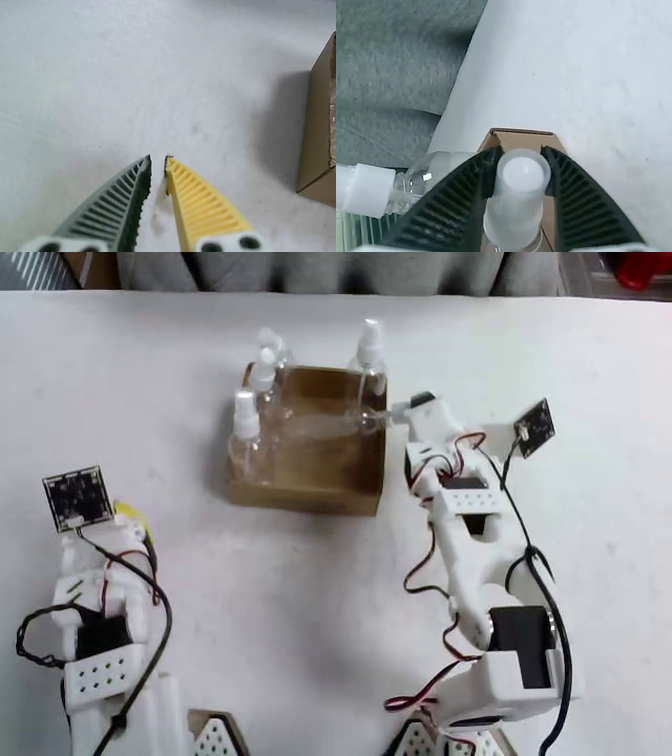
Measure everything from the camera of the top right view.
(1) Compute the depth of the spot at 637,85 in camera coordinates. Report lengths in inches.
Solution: 6.7 inches
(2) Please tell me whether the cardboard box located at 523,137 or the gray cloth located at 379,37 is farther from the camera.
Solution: The gray cloth
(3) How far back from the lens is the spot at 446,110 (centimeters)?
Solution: 41.0 centimeters
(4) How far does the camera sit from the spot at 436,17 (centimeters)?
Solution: 35.1 centimeters
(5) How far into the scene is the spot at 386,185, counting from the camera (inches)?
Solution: 6.2 inches
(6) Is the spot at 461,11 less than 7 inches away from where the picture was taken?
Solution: Nope
